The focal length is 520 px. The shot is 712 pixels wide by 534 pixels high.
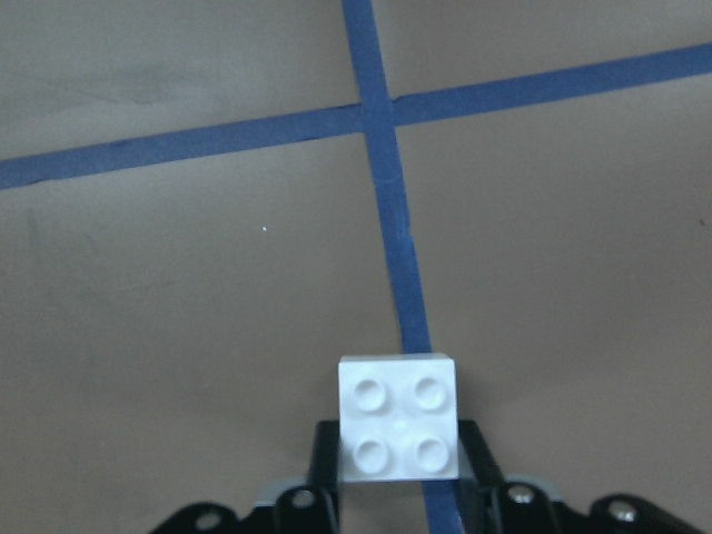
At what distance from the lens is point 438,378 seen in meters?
0.141

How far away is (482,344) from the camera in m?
0.161

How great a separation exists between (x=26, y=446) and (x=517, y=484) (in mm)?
151

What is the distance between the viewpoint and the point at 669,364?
0.519ft

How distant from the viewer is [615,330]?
0.525ft

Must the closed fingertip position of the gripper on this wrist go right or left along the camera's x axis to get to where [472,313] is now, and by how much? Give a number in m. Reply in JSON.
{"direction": "right", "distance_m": 0.024}

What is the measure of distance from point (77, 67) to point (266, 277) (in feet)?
0.325

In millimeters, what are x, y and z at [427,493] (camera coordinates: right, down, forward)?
(21, 69, 158)

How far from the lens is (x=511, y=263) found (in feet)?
0.536

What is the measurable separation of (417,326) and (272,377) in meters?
0.049

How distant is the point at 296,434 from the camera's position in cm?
16.1

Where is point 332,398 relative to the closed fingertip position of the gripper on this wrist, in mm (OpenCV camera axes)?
(-20, -16, 2)

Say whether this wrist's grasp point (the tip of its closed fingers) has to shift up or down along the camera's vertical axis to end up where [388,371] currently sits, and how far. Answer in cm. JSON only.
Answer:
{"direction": "up", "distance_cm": 2.9}

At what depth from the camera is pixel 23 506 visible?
6.43 inches

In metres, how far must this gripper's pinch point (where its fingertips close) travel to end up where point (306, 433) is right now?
0.029

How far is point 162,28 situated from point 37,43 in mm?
45

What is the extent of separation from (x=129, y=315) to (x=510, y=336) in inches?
4.79

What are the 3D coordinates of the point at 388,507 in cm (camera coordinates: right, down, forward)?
(0.9, 7.4, 15.8)

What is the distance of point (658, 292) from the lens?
0.160 m

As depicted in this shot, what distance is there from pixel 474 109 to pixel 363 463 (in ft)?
0.375

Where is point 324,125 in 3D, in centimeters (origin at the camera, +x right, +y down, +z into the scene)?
(-1.1, -4.7, 17.1)

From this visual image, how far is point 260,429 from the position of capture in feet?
0.532
